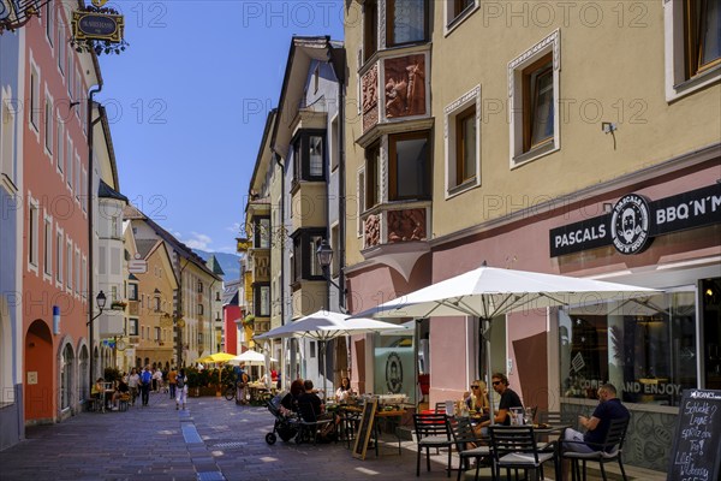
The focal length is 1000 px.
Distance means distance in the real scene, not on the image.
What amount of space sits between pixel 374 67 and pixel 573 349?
374 inches

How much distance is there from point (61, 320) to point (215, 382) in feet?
89.3

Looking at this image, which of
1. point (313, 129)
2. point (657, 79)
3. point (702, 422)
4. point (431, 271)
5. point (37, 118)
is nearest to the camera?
point (702, 422)

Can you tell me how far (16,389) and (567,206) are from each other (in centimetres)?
1340

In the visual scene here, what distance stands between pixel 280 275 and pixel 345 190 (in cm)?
1883

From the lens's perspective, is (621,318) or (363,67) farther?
(363,67)

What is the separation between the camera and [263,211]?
5841 cm

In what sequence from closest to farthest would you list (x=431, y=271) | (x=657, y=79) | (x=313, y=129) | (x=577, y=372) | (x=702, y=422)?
(x=702, y=422) → (x=657, y=79) → (x=577, y=372) → (x=431, y=271) → (x=313, y=129)

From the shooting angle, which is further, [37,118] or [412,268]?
[37,118]

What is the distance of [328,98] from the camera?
33.5 meters

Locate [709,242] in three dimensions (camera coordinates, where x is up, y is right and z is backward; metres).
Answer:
(-0.02, 4.04, -11.56)

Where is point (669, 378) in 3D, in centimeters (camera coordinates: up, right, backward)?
(-177, 398, -1284)

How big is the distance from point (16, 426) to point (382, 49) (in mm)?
11586

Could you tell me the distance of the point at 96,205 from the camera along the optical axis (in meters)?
49.3

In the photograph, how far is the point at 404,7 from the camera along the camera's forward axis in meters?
22.5

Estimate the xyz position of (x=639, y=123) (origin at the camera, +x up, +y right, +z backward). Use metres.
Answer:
(1.54, 3.67, -13.12)

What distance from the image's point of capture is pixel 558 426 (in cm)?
1234

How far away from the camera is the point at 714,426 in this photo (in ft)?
33.1

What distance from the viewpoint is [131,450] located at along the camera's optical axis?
20.3m

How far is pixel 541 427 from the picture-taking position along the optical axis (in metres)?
12.3

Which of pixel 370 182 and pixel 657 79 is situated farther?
pixel 370 182

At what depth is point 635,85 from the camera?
13312 mm

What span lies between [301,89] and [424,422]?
87.7ft
